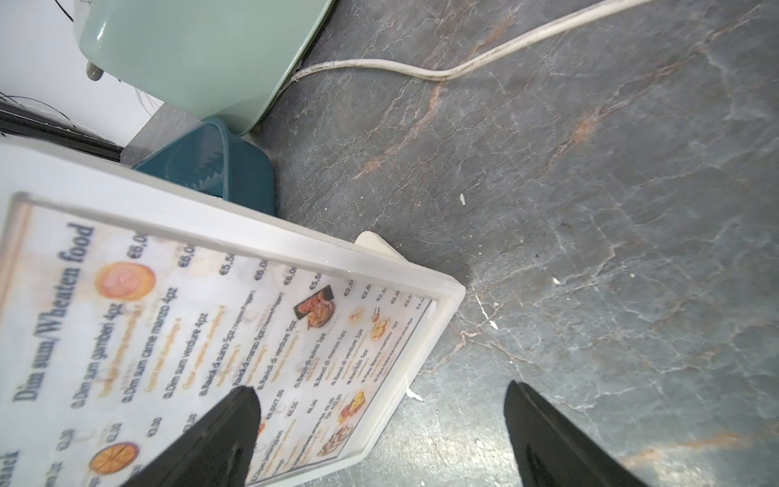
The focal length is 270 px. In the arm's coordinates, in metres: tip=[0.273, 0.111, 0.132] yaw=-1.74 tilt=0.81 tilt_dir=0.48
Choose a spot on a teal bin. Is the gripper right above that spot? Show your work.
Teal bin: at (207, 161)
Spot straight below the gripper: (474, 340)
Offset right in the image ≈ -0.335 m
Offset up in the image ≈ 0.189 m
Image right, in the arm's axes = (cos(yaw), sin(yaw)) = (cos(-1.74), sin(-1.74)) = (-0.168, -0.986)
Image up, in the arm's axes = (-sin(yaw), cos(yaw)) = (0.986, -0.168)
Move = offset right × image right + offset up × image up = -0.335 × (-0.168, -0.986) + 0.189 × (0.986, -0.168) = (0.243, 0.299) m
Target = tip + move = (0.273, 0.111) + (0.243, 0.299) = (0.516, 0.410) m
Length of the move = √(0.243² + 0.299²) = 0.385 m
Lined up (within 0.02 m)? 0.385 ≥ 0.02, so no
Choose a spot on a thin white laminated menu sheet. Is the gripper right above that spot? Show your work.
Thin white laminated menu sheet: at (168, 296)
Spot straight below the gripper: (474, 340)
Offset right in the image ≈ -0.064 m
Offset up in the image ≈ 0.032 m
Image right, in the arm's axes = (cos(yaw), sin(yaw)) = (cos(-1.74), sin(-1.74)) = (-0.168, -0.986)
Image up, in the arm's axes = (-sin(yaw), cos(yaw)) = (0.986, -0.168)
Move = offset right × image right + offset up × image up = -0.064 × (-0.168, -0.986) + 0.032 × (0.986, -0.168) = (0.042, 0.058) m
Target = tip + move = (0.273, 0.111) + (0.042, 0.058) = (0.315, 0.169) m
Length of the move = √(0.042² + 0.058²) = 0.072 m
Lined up (within 0.02 m)? 0.072 ≥ 0.02, so no
